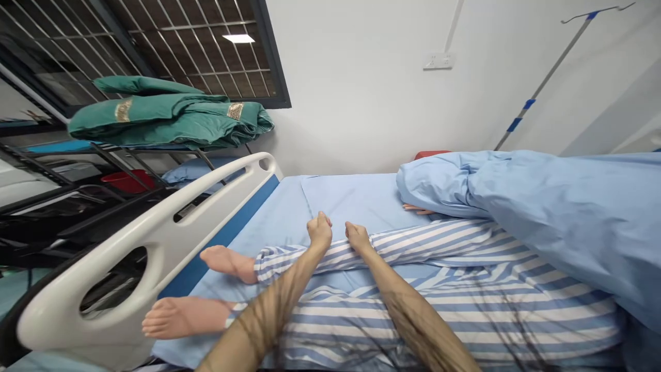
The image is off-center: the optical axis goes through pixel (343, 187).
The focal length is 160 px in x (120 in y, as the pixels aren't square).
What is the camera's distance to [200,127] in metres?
0.812

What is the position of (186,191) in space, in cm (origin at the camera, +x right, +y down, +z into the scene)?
(-43.0, 1.6, 44.1)

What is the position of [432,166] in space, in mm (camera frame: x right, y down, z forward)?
(329, -100, 594)

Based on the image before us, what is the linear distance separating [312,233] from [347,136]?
44.06 inches

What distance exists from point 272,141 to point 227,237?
46.39 inches

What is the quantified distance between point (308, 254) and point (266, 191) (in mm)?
617

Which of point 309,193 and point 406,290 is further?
point 309,193

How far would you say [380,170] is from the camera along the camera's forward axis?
1.301m

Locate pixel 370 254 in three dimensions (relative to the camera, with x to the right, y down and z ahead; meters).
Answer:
(0.065, 0.211, 0.383)

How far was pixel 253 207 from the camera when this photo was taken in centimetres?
72.4

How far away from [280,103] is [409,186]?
114.2cm

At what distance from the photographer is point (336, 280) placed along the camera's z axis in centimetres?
44.5

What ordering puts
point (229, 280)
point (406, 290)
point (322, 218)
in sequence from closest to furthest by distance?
point (406, 290), point (322, 218), point (229, 280)

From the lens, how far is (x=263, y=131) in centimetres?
117.4

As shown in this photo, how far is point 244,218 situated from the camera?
664 mm

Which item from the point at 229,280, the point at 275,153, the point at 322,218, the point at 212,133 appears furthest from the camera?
the point at 275,153

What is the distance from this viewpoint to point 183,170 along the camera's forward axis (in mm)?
1214

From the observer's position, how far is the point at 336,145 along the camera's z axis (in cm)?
127.1

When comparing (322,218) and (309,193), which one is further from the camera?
(309,193)

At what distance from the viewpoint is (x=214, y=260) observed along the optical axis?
0.381 meters

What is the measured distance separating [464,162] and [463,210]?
22.4 centimetres

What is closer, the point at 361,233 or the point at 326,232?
the point at 326,232

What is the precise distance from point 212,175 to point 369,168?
1.004 meters
